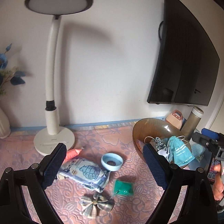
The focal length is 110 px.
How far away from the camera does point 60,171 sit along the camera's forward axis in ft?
0.70

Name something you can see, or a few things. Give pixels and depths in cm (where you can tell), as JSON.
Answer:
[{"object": "white lamp", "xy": [51, 103], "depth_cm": 30.3}, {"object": "light blue ring-shaped dish", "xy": [112, 162]}, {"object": "small green pouch", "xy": [123, 188], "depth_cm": 22.0}, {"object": "blue-and-white soft pack", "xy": [84, 174], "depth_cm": 22.7}, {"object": "table", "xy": [18, 155], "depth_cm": 22.4}, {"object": "plaid bow", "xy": [97, 203], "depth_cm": 18.1}]

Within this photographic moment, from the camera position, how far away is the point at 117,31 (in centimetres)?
30.5

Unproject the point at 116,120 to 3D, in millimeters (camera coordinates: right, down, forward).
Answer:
(22, 45, 534)

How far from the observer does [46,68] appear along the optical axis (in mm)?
248

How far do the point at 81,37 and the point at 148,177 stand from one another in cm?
50.5

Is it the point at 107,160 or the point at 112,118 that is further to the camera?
the point at 112,118

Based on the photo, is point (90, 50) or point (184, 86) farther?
point (184, 86)

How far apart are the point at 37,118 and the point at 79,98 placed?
20.5 cm

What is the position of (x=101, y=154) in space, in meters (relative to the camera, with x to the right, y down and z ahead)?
(-0.034, 0.142, 0.331)

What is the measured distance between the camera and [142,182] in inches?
10.25

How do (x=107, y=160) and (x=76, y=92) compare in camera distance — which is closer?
(x=107, y=160)

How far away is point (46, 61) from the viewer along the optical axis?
0.24 meters

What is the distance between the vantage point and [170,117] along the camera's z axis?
58.7 cm

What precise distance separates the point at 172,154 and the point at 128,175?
0.544 ft

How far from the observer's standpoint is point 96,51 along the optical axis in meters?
0.33

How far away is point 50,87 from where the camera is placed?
28.0 centimetres

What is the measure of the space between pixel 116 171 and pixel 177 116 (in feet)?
1.60
